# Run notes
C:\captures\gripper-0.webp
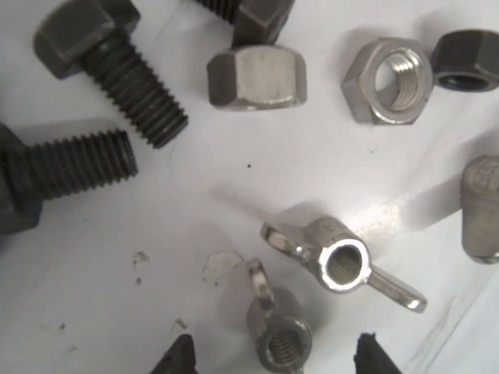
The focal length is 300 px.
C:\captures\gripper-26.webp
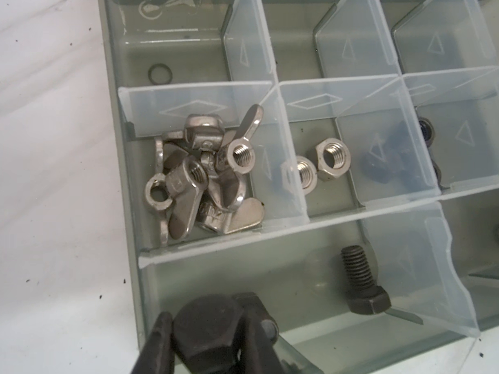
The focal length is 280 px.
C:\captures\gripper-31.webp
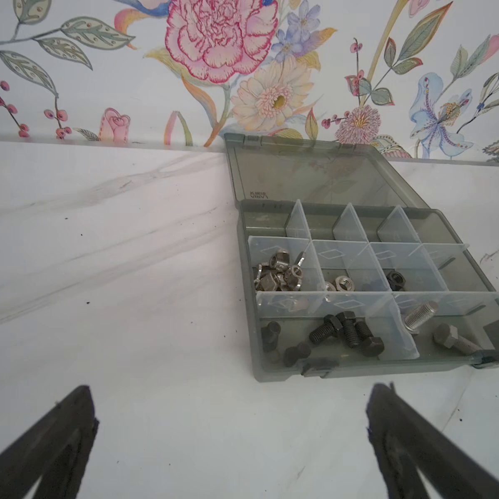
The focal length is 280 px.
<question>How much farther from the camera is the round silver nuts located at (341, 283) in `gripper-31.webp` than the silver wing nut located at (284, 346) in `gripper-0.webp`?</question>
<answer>26.0 centimetres</answer>
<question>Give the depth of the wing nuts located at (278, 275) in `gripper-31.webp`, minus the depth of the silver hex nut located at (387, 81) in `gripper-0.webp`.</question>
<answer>22.9 centimetres</answer>
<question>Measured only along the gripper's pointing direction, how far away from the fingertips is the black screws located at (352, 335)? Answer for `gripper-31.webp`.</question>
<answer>16.4 centimetres</answer>
